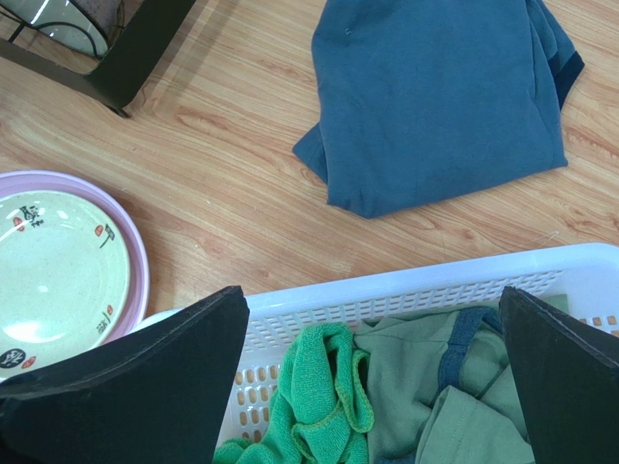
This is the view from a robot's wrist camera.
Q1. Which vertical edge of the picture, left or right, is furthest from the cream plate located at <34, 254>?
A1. right

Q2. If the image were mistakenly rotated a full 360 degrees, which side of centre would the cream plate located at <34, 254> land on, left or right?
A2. left

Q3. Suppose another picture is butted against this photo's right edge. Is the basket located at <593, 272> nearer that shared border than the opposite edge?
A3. yes

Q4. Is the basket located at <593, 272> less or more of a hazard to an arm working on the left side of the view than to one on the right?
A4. less

